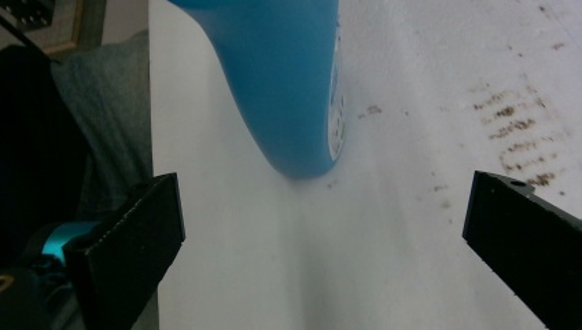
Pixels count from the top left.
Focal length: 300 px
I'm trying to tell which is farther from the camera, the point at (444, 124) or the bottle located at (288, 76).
The point at (444, 124).
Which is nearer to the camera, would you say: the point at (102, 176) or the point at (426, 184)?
The point at (426, 184).
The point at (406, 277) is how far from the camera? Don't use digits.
Sixteen centimetres.
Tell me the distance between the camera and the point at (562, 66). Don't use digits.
Nineteen centimetres.
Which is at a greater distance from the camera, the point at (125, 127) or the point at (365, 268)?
The point at (125, 127).
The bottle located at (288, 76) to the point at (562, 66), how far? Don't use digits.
Twenty centimetres.
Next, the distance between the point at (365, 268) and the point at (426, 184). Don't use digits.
Six centimetres.
